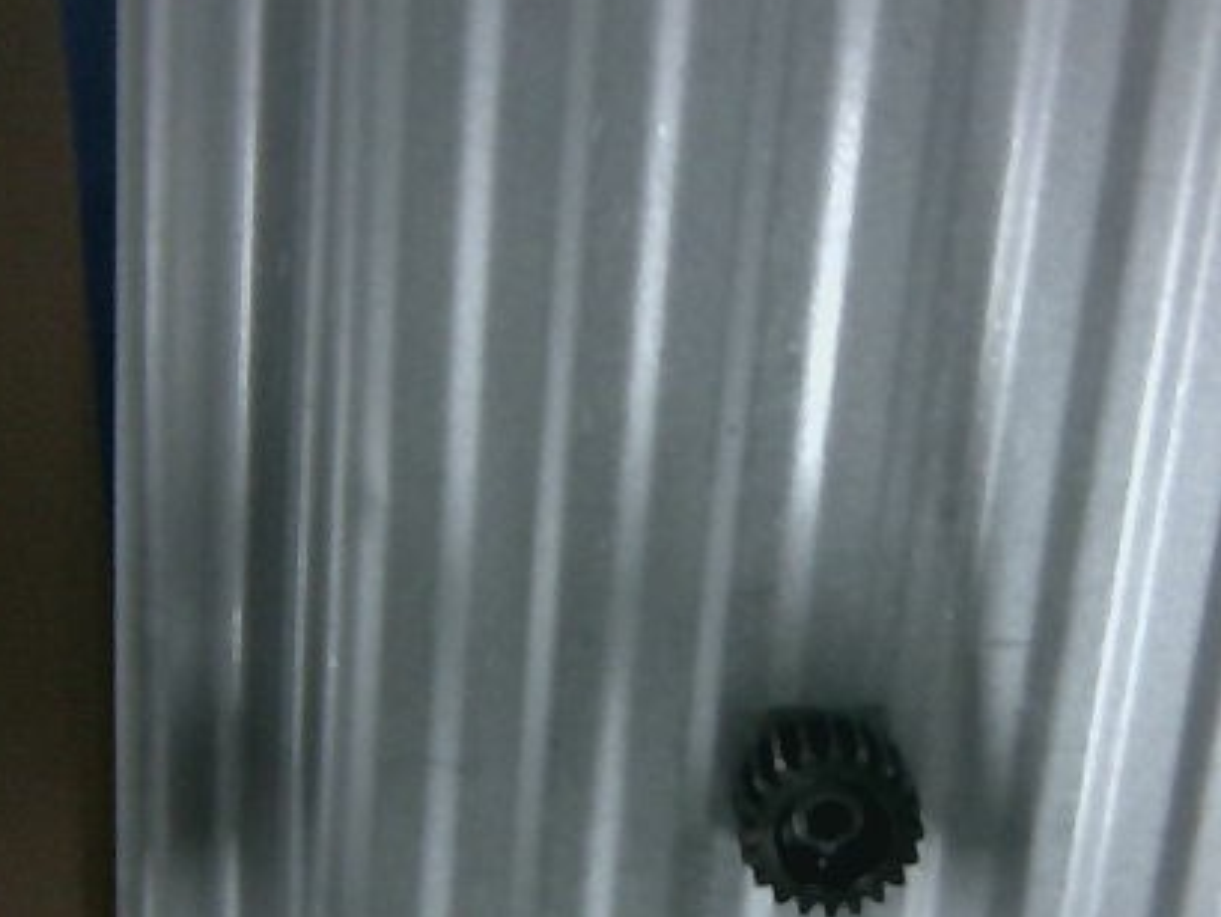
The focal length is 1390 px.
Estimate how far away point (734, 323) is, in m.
0.16
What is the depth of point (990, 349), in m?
0.16
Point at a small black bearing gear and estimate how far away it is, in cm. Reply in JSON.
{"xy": [823, 790], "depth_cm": 15.9}
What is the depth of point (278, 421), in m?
0.16
